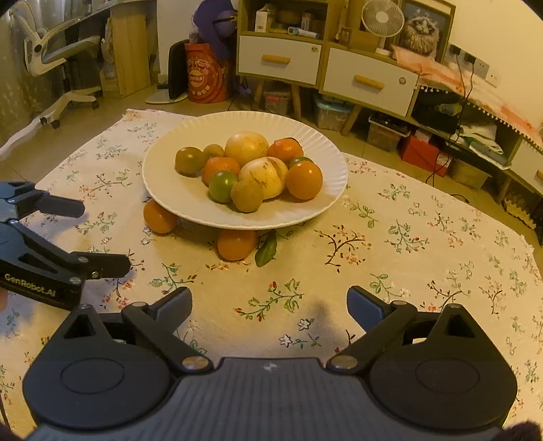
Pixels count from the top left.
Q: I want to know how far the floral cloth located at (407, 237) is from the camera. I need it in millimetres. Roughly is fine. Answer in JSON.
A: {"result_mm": 237}
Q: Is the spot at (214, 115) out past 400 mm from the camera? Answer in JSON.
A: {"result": false}
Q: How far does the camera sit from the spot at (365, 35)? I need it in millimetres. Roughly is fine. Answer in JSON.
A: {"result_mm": 690}
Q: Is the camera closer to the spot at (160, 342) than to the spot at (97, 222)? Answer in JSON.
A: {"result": true}
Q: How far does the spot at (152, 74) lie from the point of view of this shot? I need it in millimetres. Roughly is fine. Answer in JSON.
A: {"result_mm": 1440}
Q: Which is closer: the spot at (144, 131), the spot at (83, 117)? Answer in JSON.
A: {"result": "spot at (144, 131)"}
